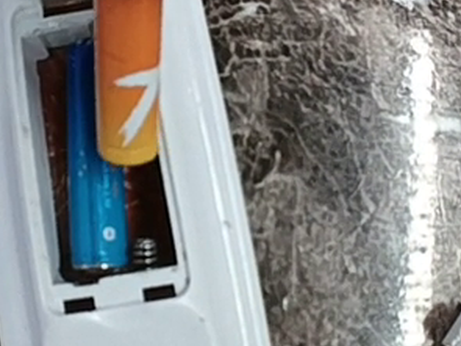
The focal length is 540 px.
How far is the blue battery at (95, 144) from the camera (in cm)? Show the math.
Physical size ≈ 4.1 cm
Opposite edges: (91, 42), (100, 267)
Size in pixels = √((100 − 91)² + (267 − 42)²) = 225 px
Distance from the camera = focal length × physical size ÷ size in pixels = 540 × 4.1 ÷ 225 = 9.8 cm
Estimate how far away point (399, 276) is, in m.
0.106
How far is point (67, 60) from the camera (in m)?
0.099
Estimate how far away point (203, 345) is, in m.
0.084
